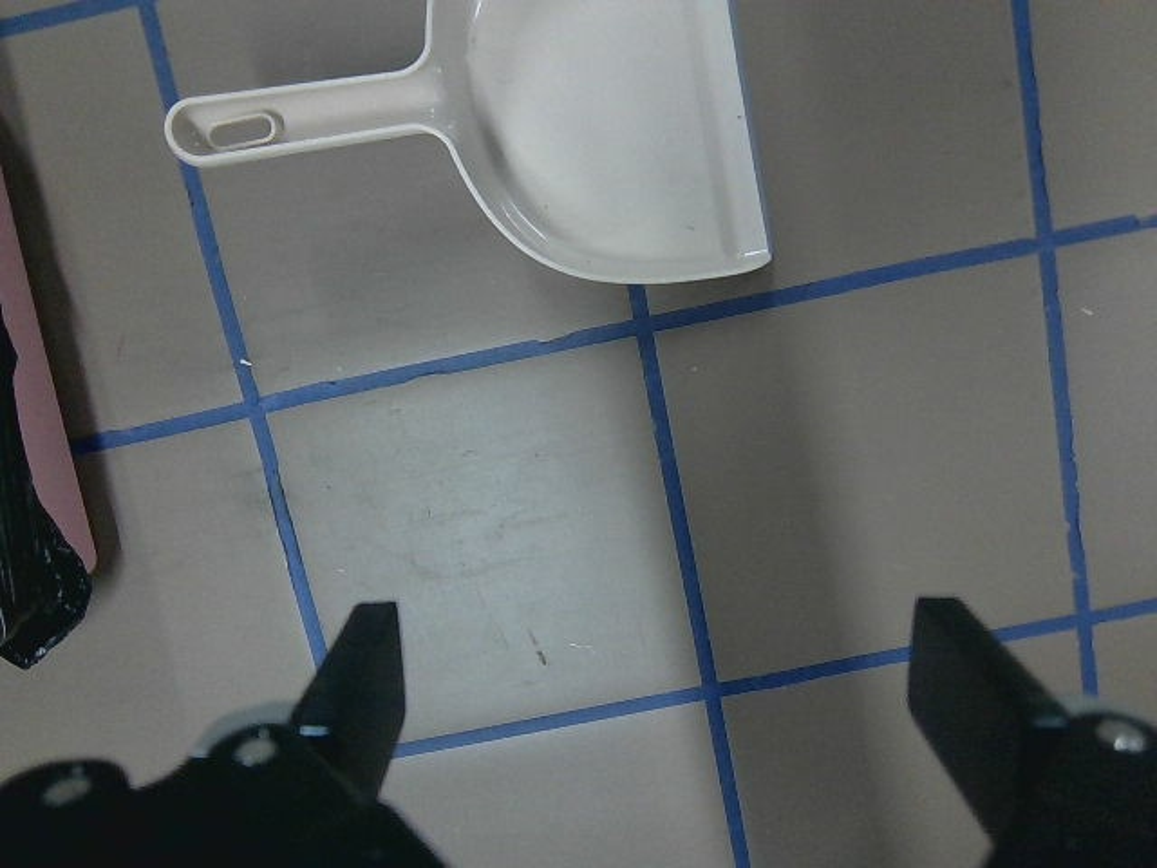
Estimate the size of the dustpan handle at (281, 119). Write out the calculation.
True size ≈ 14.9 cm
Edges: (167, 137), (441, 96)
Size in the image = √((441 - 167)² + (137 - 96)²) = 277 px
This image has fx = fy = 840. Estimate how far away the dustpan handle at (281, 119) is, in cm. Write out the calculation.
Distance = focal length × true size / size in the image = 840 × 14.9 / 277 = 45.2 cm
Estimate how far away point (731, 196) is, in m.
0.478
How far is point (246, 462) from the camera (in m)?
0.509
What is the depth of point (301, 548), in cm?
51.3
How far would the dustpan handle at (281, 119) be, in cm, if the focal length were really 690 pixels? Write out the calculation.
Distance = focal length × true size / size in the image = 690 × 14.9 / 277 = 37.1 cm
